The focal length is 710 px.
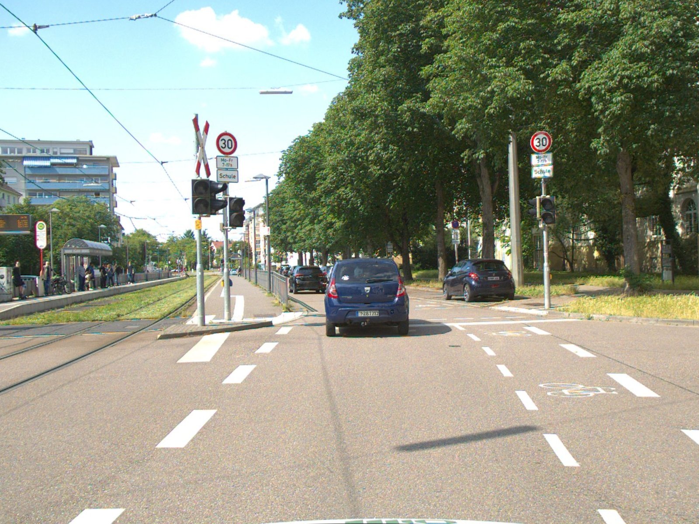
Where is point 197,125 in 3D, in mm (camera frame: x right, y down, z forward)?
(-3338, -2861, 15551)

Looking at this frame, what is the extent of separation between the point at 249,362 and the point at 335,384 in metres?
2.33

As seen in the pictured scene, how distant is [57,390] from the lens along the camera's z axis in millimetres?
8816

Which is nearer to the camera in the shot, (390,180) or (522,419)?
(522,419)

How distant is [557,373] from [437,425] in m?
3.40

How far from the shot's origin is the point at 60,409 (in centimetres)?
757

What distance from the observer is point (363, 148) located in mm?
33262

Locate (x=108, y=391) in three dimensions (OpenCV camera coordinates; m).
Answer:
(-2.95, 1.50, 8.68)

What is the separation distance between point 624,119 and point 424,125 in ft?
45.9

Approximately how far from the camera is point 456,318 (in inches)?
694

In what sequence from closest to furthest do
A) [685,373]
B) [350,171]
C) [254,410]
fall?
[254,410]
[685,373]
[350,171]

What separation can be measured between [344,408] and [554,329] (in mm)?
8265

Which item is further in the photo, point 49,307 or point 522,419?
point 49,307

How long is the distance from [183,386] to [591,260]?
184 ft

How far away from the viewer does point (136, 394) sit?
331 inches

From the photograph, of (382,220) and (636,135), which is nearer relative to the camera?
(636,135)

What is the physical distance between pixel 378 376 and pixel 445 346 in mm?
3251

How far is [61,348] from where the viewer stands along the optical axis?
13.8 m

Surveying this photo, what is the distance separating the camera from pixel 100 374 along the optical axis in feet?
32.9

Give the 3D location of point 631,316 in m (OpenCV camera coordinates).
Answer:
(6.36, 1.17, 15.81)

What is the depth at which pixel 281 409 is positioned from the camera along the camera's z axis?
294 inches

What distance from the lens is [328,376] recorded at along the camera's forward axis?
9359 mm

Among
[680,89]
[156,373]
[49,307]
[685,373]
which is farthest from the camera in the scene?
[49,307]
